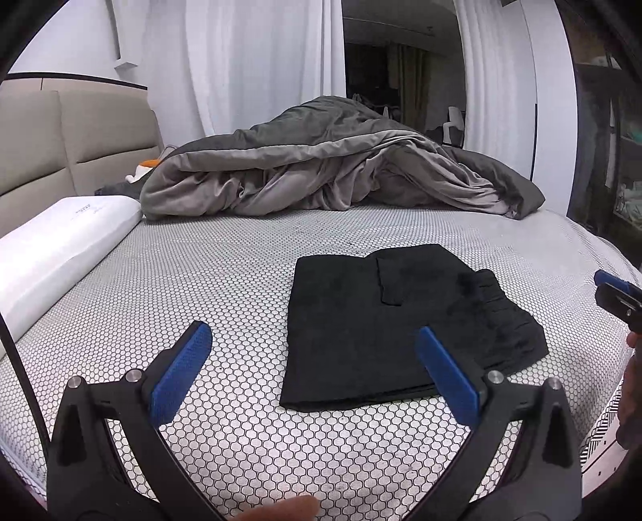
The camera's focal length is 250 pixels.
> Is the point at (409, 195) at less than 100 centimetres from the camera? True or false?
True.
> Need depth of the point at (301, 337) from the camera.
27.3 centimetres.
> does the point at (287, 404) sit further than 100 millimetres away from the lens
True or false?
True.
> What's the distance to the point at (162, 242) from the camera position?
54.7 centimetres.
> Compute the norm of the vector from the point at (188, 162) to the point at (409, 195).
68.0 centimetres.
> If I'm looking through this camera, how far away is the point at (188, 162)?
59.6 centimetres.
